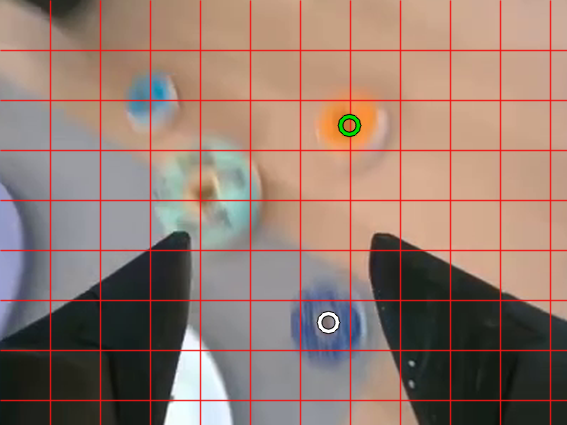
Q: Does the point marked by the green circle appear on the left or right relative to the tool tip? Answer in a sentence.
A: To line up with the point marked by the green circle, the gripper must shift right.
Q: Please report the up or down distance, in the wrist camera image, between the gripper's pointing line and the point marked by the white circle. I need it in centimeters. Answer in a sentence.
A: In the eye-in-hand camera, the up/down gap between the gripper's aim and the point marked by the white circle is 13.3 centimetres down.
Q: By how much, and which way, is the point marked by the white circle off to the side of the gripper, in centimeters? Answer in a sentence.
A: Taken left-right from the claw, the point marked by the white circle is located 4.3 centimetres right.
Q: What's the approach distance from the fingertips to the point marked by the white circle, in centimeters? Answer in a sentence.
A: Looking down the gripper's axis, the fingertips are behind the point marked by the white circle by 15.2 centimetres.
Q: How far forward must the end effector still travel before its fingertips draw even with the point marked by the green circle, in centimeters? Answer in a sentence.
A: To be level with the point marked by the green circle, the gripper must still advance 21.7 centimetres.
